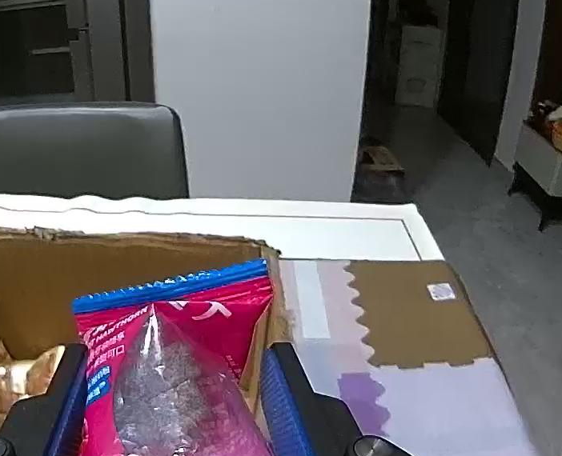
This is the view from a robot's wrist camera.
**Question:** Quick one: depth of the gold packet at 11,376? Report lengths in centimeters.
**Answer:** 30.2 cm

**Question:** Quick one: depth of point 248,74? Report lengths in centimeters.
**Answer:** 129.5 cm

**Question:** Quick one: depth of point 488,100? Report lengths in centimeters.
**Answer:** 265.3 cm

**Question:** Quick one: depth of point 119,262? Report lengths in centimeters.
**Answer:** 30.1 cm

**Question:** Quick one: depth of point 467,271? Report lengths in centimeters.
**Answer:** 177.9 cm

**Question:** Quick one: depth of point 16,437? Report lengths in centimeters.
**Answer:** 7.0 cm

